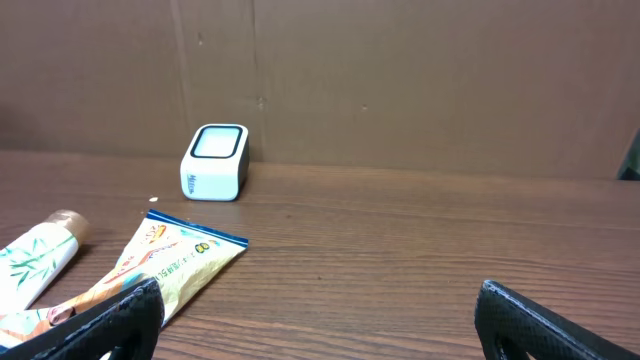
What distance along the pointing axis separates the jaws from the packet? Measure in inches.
Still 7.5in.

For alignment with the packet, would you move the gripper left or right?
Easy: left.

